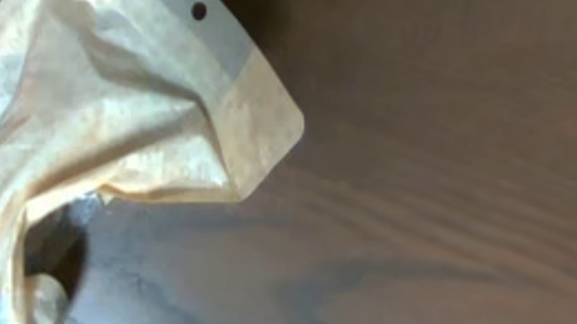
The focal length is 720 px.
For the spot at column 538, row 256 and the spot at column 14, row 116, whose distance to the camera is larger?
The spot at column 538, row 256

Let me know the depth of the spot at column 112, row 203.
About 32.7 cm

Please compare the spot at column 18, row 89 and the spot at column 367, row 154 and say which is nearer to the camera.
The spot at column 18, row 89

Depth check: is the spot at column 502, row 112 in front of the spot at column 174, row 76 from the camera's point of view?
No

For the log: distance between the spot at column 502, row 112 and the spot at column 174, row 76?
About 15.8 cm

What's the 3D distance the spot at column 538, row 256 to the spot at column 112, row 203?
About 20.4 cm

